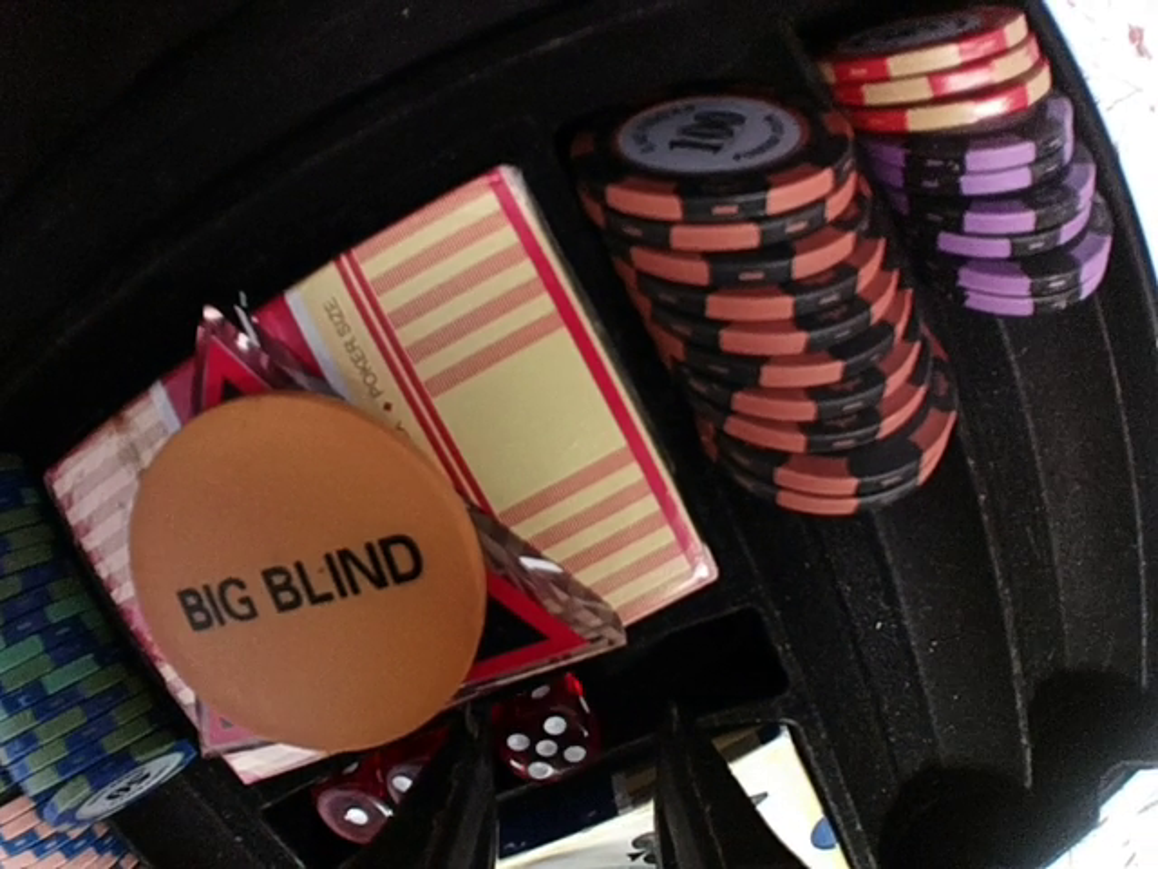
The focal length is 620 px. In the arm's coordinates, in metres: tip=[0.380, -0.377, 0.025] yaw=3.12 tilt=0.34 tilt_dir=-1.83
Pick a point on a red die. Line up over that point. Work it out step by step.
Red die: pixel (549, 734)
Going straight down, the gripper lands at: (575, 737)
Error right in the image ≈ -0.005 m
Error up in the image ≈ 0.002 m
Image right, in the arm's axes = (cos(yaw), sin(yaw)) = (cos(3.12), sin(3.12)) = (-1.000, 0.022)
Image up, in the arm's axes = (-sin(yaw), cos(yaw)) = (-0.022, -1.000)
Move = error right × image right + error up × image up = -0.005 × (-1.000, 0.022) + 0.002 × (-0.022, -1.000) = (0.005, -0.002) m
Goal = tip + move = (0.380, -0.377) + (0.005, -0.002) = (0.385, -0.379) m
Length of the move = √(0.005² + (-0.002)²) = 0.005 m
Already lined up (within 0.02 m)? 0.005 < 0.02, so yes
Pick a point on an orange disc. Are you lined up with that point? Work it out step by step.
Orange disc: pixel (308, 556)
Going straight down, the gripper lands at: (575, 737)
Error right in the image ≈ -0.033 m
Error up in the image ≈ 0.039 m
Image right, in the arm's axes = (cos(yaw), sin(yaw)) = (cos(3.12), sin(3.12)) = (-1.000, 0.022)
Image up, in the arm's axes = (-sin(yaw), cos(yaw)) = (-0.022, -1.000)
Move = error right × image right + error up × image up = -0.033 × (-1.000, 0.022) + 0.039 × (-0.022, -1.000) = (0.032, -0.040) m
Goal = tip + move = (0.380, -0.377) + (0.032, -0.040) = (0.412, -0.417) m
Length of the move = √(0.032² + (-0.040)²) = 0.051 m
Lined up (within 0.02 m)? 0.051 ≥ 0.02, so no
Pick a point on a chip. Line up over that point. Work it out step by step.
Chip: pixel (710, 158)
Going straight down, the gripper lands at: (575, 737)
Error right in the image ≈ 0.016 m
Error up in the image ≈ 0.087 m
Image right, in the arm's axes = (cos(yaw), sin(yaw)) = (cos(3.12), sin(3.12)) = (-1.000, 0.022)
Image up, in the arm's axes = (-sin(yaw), cos(yaw)) = (-0.022, -1.000)
Move = error right × image right + error up × image up = 0.016 × (-1.000, 0.022) + 0.087 × (-0.022, -1.000) = (-0.018, -0.087) m
Goal = tip + move = (0.380, -0.377) + (-0.018, -0.087) = (0.362, -0.464) m
Length of the move = √((-0.018)² + (-0.087)²) = 0.089 m
Already lined up (within 0.02 m)? 0.089 ≥ 0.02, so no
